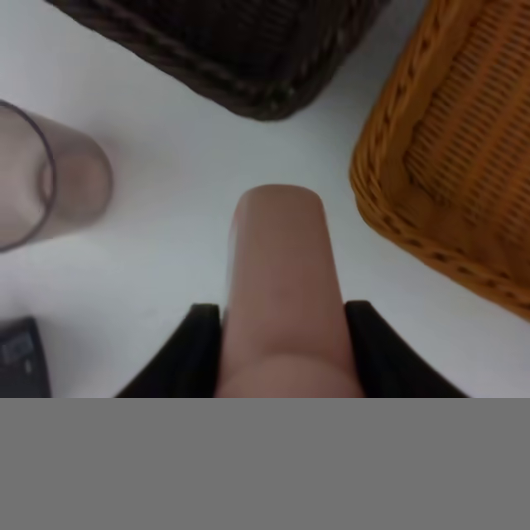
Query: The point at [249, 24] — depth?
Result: about 12.5 in
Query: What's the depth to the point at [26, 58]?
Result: about 12.7 in
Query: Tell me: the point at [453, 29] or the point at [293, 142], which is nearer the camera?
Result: the point at [453, 29]
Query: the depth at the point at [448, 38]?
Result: about 10.3 in
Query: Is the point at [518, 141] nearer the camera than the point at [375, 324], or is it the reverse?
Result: the point at [375, 324]
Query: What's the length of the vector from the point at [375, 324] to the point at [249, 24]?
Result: about 10.2 in
